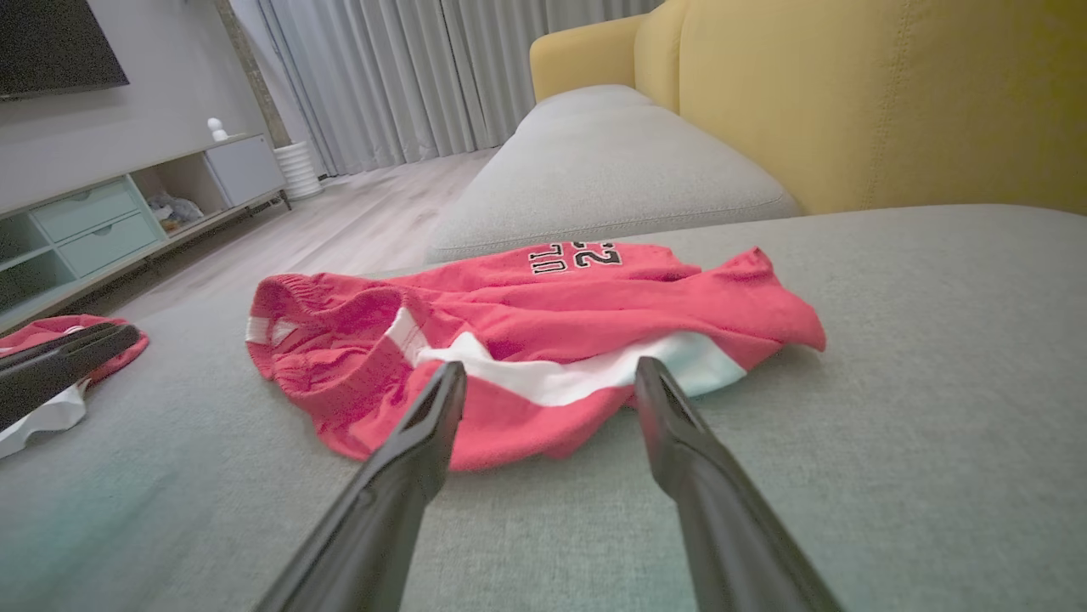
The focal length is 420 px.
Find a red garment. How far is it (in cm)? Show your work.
Position in the image: (549, 313)
Endpoints: (278, 383), (818, 321)
Size in pixels = √((818 − 278)² + (383 − 321)²) = 544 px
Physical size ≈ 27.6 cm
Distance = focal length × physical size ÷ size in pixels = 420 × 27.6 ÷ 544 = 21.3 cm
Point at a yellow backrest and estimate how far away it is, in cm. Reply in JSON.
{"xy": [903, 103], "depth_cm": 43.2}
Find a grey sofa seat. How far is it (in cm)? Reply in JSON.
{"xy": [605, 171], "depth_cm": 67.7}
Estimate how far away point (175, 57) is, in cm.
241.4
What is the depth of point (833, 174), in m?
0.53
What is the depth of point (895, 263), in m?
0.28
